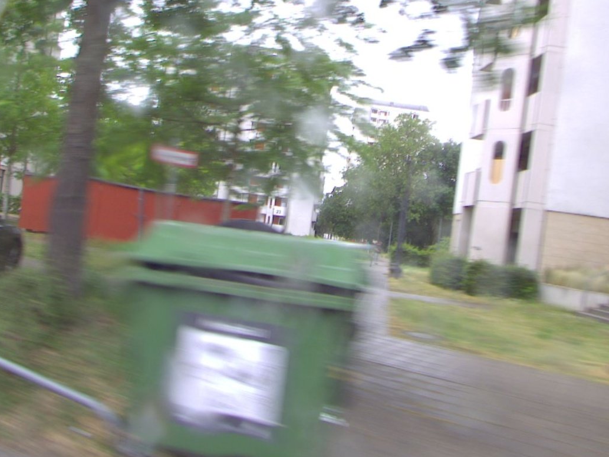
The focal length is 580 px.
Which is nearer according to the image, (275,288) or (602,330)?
(275,288)

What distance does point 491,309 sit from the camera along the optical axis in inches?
598

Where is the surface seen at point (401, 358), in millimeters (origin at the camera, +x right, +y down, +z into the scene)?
(1223, 1594, 7485)

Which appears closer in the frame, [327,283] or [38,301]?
[327,283]

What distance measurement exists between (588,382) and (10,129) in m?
15.5

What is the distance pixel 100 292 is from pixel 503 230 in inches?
691

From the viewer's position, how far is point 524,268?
20.3 meters

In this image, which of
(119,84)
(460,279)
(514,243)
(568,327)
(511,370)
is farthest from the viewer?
(514,243)

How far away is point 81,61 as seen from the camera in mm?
5675

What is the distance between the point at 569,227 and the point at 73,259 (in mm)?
18947

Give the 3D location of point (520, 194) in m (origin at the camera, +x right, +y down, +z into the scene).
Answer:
(7.67, -1.18, 21.39)

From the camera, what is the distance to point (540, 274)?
20.5 meters

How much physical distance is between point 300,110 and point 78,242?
7.35m

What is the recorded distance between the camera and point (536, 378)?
741cm

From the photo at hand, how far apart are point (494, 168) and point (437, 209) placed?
57.9m

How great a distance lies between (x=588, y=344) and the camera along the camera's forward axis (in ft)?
36.9

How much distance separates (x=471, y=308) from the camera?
1537 centimetres

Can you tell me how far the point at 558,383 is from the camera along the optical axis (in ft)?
23.7

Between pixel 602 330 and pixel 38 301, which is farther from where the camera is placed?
pixel 602 330

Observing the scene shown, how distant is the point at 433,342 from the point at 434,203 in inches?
2869

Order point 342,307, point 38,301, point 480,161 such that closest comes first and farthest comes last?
point 342,307, point 38,301, point 480,161

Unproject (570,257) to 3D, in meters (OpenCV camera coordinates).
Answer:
(9.14, 0.97, 20.80)

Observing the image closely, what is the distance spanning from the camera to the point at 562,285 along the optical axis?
19.2 m
